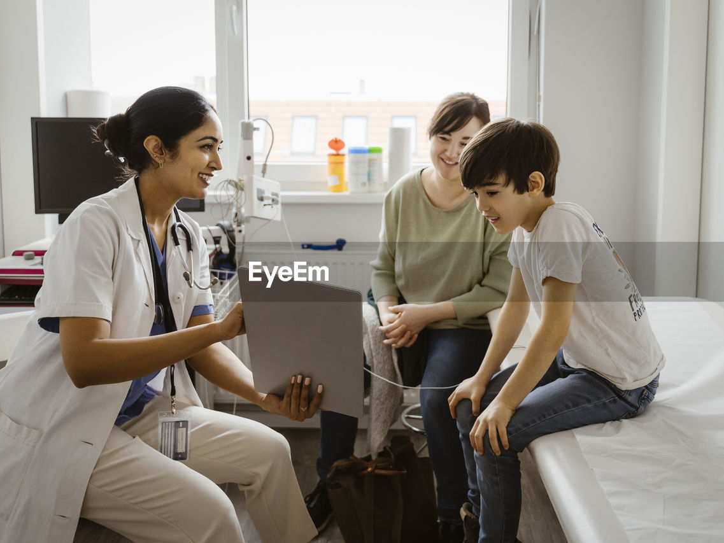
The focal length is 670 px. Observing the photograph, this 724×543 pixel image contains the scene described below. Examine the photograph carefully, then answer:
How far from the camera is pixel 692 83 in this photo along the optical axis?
2098 millimetres

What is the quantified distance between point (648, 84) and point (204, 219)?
167 centimetres

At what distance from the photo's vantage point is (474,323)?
1.94 meters

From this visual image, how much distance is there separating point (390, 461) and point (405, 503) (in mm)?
112

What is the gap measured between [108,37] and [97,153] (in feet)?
2.61

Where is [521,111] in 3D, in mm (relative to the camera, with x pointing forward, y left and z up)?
(2606, -615, 617)

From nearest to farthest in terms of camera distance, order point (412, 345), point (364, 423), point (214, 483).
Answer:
1. point (214, 483)
2. point (412, 345)
3. point (364, 423)

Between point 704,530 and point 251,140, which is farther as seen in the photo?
point 251,140

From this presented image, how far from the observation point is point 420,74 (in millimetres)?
2723

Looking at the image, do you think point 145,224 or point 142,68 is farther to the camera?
point 142,68

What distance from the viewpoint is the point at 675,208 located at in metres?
2.13

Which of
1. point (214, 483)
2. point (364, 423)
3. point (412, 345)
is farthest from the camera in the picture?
point (364, 423)

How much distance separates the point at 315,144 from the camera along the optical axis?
2.79 metres

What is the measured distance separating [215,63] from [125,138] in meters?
1.44

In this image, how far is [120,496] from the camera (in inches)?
46.0

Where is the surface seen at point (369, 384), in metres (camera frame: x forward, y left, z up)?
(2.04, -0.02, -0.34)

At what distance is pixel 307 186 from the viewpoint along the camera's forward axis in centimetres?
274

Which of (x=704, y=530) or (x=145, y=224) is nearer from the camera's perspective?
(x=704, y=530)

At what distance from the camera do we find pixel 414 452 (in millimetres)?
1818

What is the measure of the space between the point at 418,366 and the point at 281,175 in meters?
1.11

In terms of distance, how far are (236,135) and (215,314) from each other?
106cm

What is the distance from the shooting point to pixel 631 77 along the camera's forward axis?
2.40 metres

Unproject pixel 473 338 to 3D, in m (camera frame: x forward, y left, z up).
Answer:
(1.92, -0.32, -0.19)
